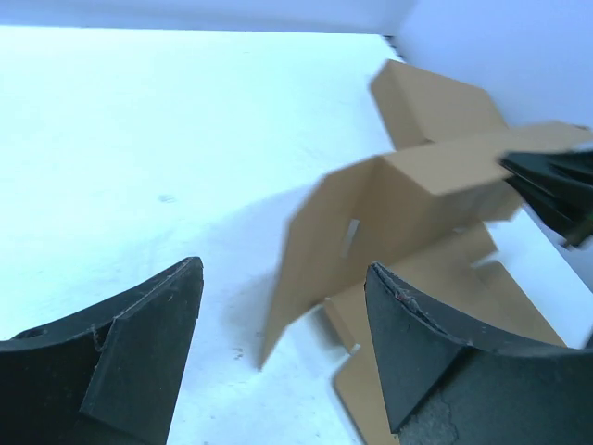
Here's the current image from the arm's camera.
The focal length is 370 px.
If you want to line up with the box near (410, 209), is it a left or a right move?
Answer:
right
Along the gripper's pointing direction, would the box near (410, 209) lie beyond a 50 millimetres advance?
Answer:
Yes.
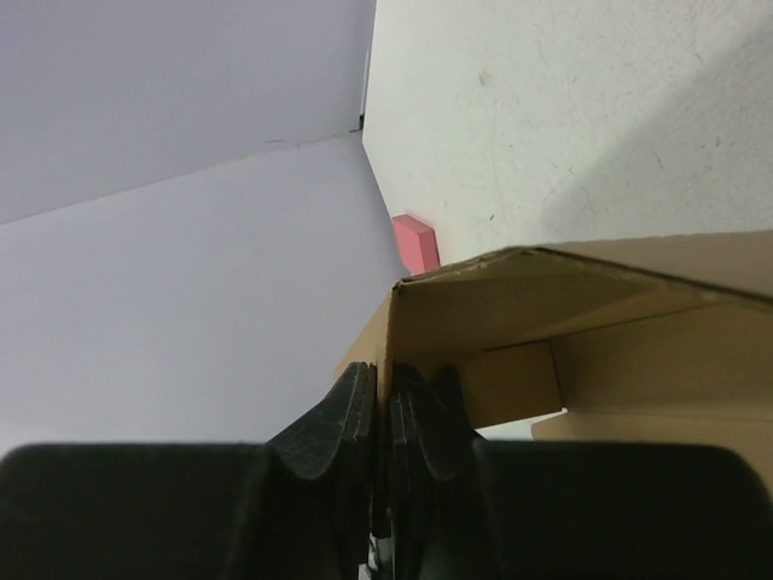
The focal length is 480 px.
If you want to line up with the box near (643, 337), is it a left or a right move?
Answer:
right
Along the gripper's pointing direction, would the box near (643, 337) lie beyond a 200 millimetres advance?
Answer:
No.
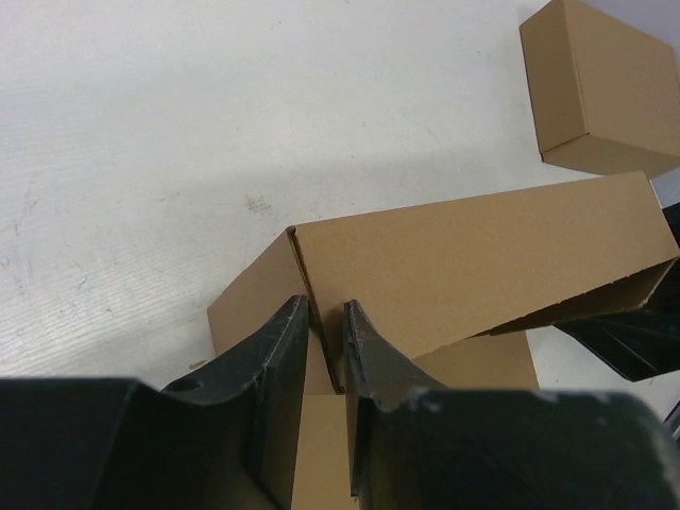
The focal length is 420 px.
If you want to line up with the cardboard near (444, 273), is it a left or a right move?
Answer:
right
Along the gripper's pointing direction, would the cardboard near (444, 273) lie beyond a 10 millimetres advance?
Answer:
Yes.
